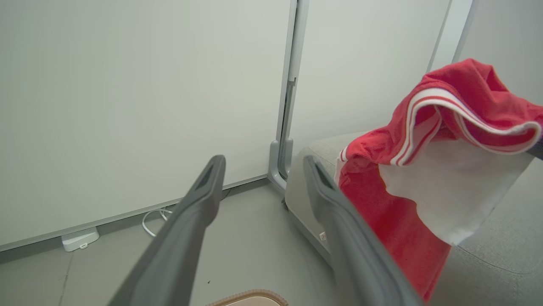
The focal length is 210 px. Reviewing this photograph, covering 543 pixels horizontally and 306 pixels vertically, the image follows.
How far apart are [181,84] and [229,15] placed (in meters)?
0.244

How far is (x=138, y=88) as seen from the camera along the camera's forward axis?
54.9 cm

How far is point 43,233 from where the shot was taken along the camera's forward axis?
0.550 metres

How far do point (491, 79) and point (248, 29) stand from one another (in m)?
0.637

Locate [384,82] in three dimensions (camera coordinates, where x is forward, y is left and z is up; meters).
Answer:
(1.111, -0.612, 0.346)

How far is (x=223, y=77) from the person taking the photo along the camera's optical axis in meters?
0.665

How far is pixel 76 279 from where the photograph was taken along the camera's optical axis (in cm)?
52.6

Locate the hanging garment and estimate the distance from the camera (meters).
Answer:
(424, 178), 0.202 meters

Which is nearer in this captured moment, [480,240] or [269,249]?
[480,240]

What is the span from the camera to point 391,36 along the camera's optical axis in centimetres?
98.6

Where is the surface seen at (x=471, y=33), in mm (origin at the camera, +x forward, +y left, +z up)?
(1062, -1084, 611)

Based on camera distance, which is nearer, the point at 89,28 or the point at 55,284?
the point at 89,28

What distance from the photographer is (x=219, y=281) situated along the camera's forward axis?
1.869 feet

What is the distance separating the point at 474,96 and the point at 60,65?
2.335 ft

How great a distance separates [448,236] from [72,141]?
762 mm

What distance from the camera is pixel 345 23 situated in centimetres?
81.7

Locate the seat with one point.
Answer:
[500,254]

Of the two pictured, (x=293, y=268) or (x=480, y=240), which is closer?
(x=480, y=240)

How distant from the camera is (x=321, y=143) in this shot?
64.0cm
